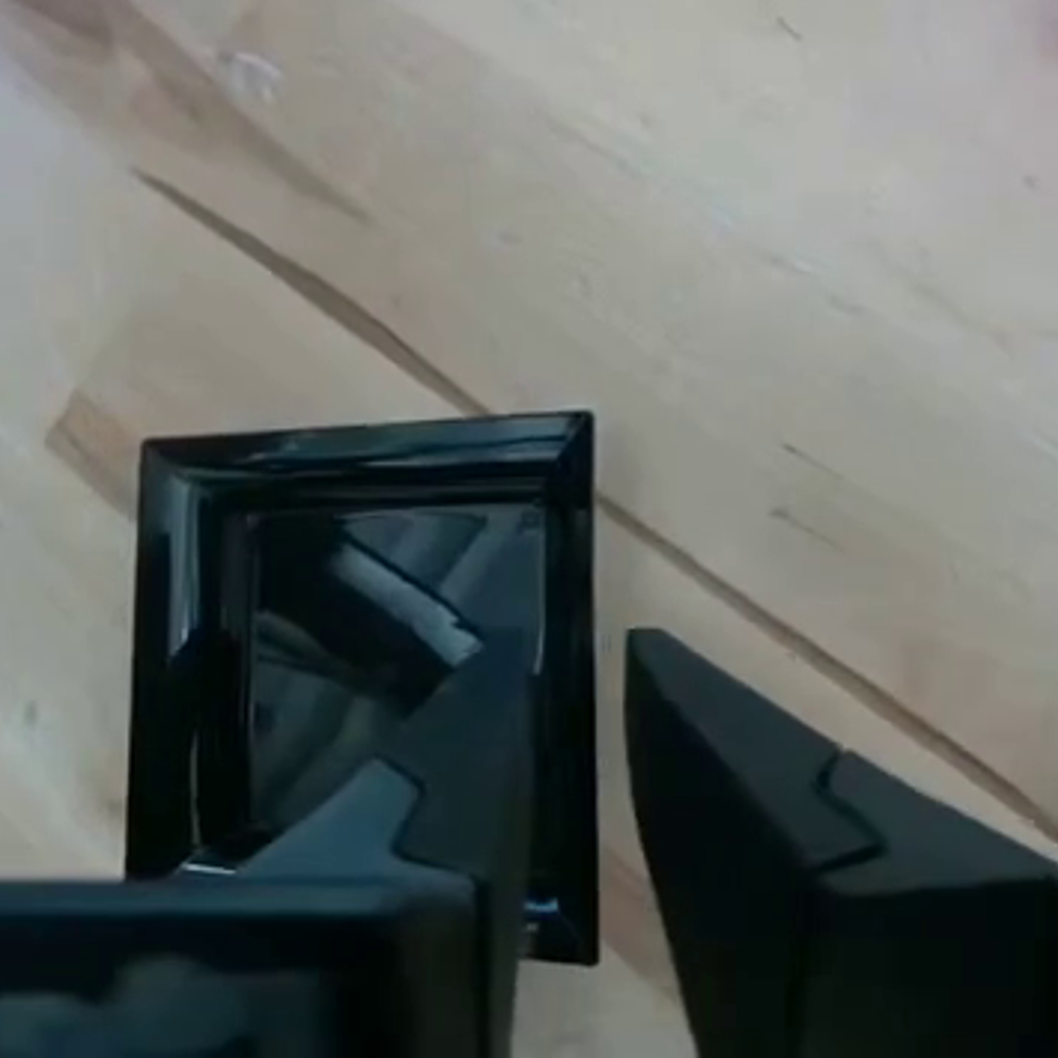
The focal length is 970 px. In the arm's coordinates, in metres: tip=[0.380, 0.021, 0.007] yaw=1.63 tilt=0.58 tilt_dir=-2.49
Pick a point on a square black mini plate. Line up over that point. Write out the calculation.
Square black mini plate: pixel (368, 546)
Going straight down, the gripper lands at: (609, 678)
Offset right in the image ≈ -0.030 m
Offset up in the image ≈ 0.016 m
Image right, in the arm's axes = (cos(yaw), sin(yaw)) = (cos(1.63), sin(1.63)) = (-0.059, 0.998)
Image up, in the arm's axes = (-sin(yaw), cos(yaw)) = (-0.998, -0.059)
Move = offset right × image right + offset up × image up = -0.030 × (-0.059, 0.998) + 0.016 × (-0.998, -0.059) = (-0.014, -0.031) m
Target = tip + move = (0.380, 0.021) + (-0.014, -0.031) = (0.366, -0.010) m
Length of the move = √((-0.014)² + (-0.031)²) = 0.034 m
Lined up already (within 0.02 m)? 0.034 ≥ 0.02, so no
